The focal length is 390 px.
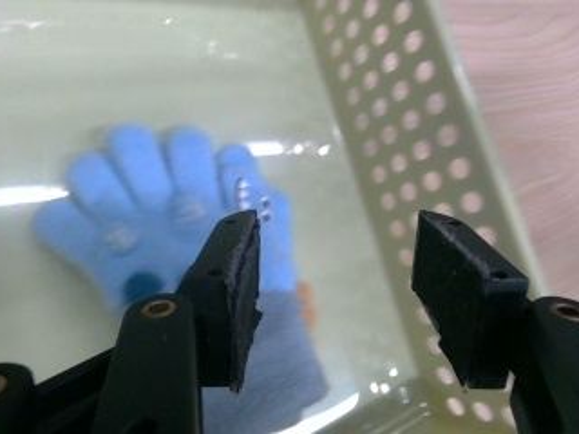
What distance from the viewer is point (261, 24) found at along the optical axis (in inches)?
8.91

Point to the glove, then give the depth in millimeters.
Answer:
[163, 208], 160 millimeters

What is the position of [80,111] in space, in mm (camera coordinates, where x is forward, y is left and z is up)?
(178, 93, 47)

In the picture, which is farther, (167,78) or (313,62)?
(313,62)

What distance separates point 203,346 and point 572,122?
38.3 centimetres

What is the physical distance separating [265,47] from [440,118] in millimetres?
111

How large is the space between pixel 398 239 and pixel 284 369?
0.289 feet

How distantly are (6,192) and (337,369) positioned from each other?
0.538 ft

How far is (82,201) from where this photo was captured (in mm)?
156

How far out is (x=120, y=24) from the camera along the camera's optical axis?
0.640ft

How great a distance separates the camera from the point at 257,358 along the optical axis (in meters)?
0.153

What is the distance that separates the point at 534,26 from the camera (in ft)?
1.133

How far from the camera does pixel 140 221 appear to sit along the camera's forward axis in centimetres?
15.5

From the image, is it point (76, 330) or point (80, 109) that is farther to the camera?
point (80, 109)

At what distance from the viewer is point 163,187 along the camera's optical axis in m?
0.164

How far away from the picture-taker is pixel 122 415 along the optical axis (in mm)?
48

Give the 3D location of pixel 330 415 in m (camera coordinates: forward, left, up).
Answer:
(0.186, -0.019, -0.094)

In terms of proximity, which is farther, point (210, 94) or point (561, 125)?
point (561, 125)
